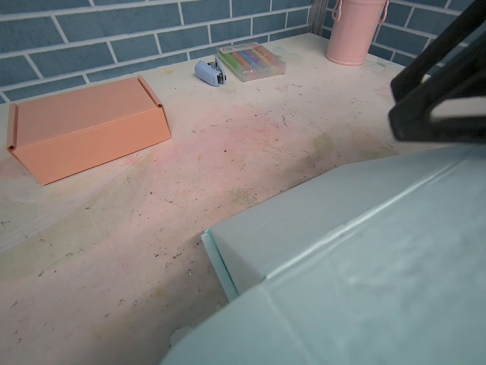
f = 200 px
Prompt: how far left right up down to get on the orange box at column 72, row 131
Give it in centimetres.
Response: 19.6 left, then 5.0 up

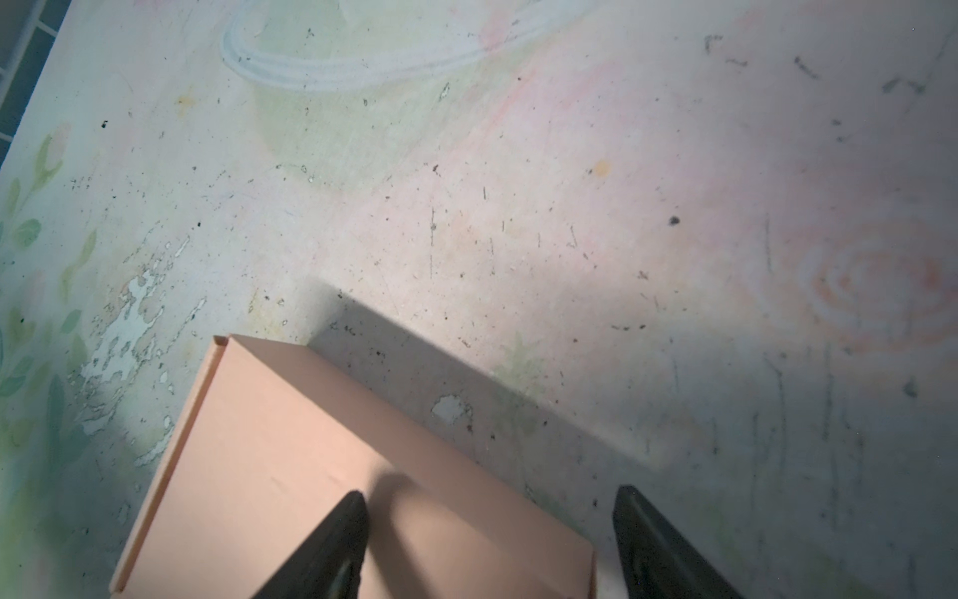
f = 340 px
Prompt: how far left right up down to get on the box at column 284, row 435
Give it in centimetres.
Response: 6.3 left, then 0.7 up

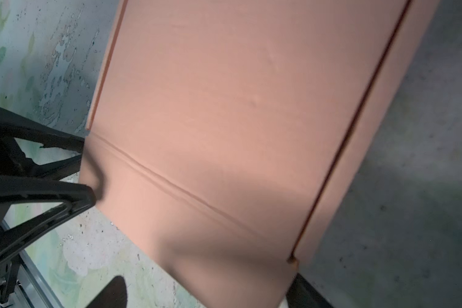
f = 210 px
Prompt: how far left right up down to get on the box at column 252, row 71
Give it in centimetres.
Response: 2.1 right, then 8.2 up

